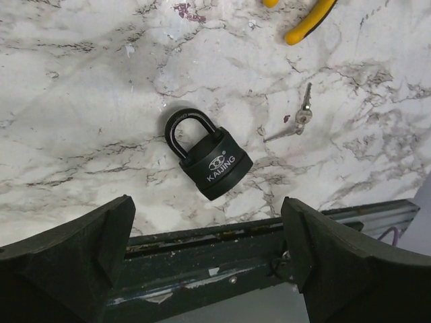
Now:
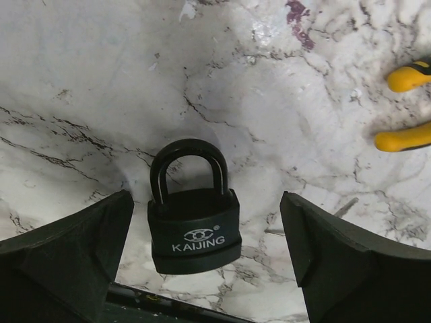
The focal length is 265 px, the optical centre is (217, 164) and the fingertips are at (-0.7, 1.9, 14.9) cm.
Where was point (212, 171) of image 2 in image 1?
[200, 122]
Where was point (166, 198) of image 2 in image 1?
[186, 154]
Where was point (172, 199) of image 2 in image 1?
[190, 153]
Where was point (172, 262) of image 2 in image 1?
[213, 188]
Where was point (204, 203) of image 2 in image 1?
[208, 143]
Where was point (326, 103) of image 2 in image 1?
[239, 41]
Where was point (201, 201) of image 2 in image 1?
[206, 144]
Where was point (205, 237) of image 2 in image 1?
[221, 161]
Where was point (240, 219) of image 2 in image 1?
[237, 141]
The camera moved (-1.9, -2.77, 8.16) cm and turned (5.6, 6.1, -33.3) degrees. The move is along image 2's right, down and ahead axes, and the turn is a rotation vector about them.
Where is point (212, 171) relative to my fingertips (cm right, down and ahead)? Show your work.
In image 1: (200, 122)
Lens distortion: small
Corrected for the turn = (200, 122) rotated by (-5.6, -6.1, 33.3) degrees = (192, 136)
Disparity in y = 136 - 171 = -35 px
Pixels from centre = 136 - 164 = -28 px
Depth = (focal length · move down - pixels from centre · move ahead) / disparity = (265 · (-2.77) - (-28) · 8.16) / (-35) = (-734.05 - (-228.48)) / (-35) = -505.57 / (-35) = 14.4 cm
Right of the camera = (x - centre x) · depth / focal length = (212 - 217) · 14.4 / 265 = -0.3 cm
Down from the camera = (y - centre y) · depth / focal length = (171 - 164) · 14.4 / 265 = 0.4 cm
Offset = (right, down, depth) - fingertips = (-0.3, 0.4, 14.4) - (-0.7, 1.9, 14.9) = (0.4, -1.5, -0.5) cm
Would closing now pinch that exact spot? maybe
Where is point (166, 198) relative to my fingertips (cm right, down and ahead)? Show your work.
In image 1: (186, 154)
Lens distortion: small
Corrected for the turn = (186, 154) rotated by (-5.6, -6.1, 33.3) degrees = (162, 155)
Disparity in y = 155 - 198 = -43 px
Pixels from centre = 155 - 164 = -9 px
Depth = (focal length · move down - pixels from centre · move ahead) / disparity = (265 · (-2.77) - (-9) · 8.16) / (-43) = (-734.05 - (-73.44)) / (-43) = -660.61 / (-43) = 15.4 cm
Right of the camera = (x - centre x) · depth / focal length = (166 - 217) · 15.4 / 265 = -3.0 cm
Down from the camera = (y - centre y) · depth / focal length = (198 - 164) · 15.4 / 265 = 2.0 cm
Offset = (right, down, depth) - fingertips = (-3.0, 2.0, 15.4) - (-0.7, 1.9, 14.9) = (-2.3, 0.1, 0.5) cm
Would closing now pinch that exact spot? maybe
